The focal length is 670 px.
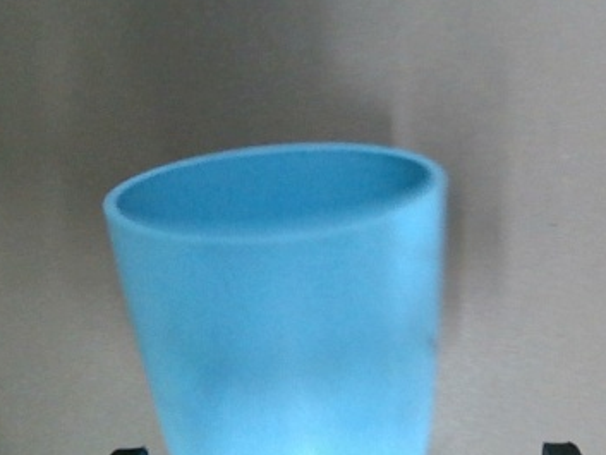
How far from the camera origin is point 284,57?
0.199 m

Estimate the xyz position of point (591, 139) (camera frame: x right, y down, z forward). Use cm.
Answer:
(9.0, -2.7, 19.8)

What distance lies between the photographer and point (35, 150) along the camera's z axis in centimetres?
20.5

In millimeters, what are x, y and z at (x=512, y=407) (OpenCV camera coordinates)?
(68, 58, 209)

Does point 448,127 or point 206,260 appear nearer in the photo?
point 206,260

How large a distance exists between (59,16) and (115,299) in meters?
0.084

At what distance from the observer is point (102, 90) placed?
0.202 m

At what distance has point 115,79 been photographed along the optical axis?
202 millimetres

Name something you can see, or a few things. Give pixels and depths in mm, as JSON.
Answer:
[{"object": "cup", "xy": [284, 378], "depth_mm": 136}]

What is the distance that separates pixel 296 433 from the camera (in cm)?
14.0

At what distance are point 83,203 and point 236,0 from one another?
0.246 ft

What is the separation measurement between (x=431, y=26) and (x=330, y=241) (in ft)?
0.320

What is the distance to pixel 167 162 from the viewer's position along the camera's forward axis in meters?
0.204

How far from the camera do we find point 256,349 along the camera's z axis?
13.5 cm

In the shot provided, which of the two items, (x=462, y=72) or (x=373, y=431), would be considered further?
(x=462, y=72)

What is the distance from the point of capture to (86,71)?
202 millimetres

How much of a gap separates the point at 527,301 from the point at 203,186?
0.106 meters
